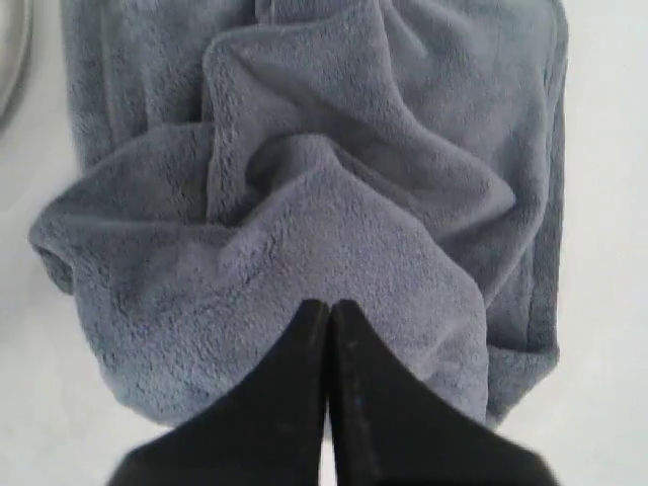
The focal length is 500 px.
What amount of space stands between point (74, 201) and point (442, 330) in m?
0.179

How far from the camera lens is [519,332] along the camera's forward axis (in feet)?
1.084

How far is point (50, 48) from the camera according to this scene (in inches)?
10.36

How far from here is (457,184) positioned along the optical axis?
28.5 centimetres

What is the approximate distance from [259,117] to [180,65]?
0.059m

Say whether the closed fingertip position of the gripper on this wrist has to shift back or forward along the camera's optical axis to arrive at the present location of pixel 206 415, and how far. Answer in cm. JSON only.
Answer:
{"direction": "back", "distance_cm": 5.2}

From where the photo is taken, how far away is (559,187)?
35.0cm

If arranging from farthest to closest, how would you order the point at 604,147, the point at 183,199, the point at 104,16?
the point at 604,147 > the point at 104,16 > the point at 183,199

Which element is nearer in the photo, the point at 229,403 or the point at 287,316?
the point at 229,403

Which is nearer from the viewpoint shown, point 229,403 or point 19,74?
point 229,403

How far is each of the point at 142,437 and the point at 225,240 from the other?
0.409 feet

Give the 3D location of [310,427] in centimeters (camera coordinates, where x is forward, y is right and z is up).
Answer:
(6.4, -0.2, -2.6)

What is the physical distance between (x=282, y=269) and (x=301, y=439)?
0.456ft

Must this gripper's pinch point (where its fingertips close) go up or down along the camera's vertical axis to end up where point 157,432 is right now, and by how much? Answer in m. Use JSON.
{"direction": "down", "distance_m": 0.078}

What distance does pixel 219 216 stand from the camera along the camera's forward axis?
0.242 meters

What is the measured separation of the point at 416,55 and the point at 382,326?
0.165 meters

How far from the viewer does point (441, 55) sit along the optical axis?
294mm

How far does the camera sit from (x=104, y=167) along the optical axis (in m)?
0.243

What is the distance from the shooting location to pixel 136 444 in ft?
0.869

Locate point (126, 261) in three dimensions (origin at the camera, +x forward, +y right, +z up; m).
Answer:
(0.200, -0.079, -0.016)

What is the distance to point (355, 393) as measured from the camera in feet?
0.248

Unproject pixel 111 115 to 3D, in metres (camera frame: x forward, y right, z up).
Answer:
(0.269, -0.113, 0.057)

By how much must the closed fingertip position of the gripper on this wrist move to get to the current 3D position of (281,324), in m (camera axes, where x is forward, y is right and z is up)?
(0.076, -0.018, -0.006)

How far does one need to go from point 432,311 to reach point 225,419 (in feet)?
0.539

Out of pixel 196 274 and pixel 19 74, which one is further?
pixel 19 74

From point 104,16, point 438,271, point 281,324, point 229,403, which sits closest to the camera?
point 229,403

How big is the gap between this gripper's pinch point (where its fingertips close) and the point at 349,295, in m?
0.087
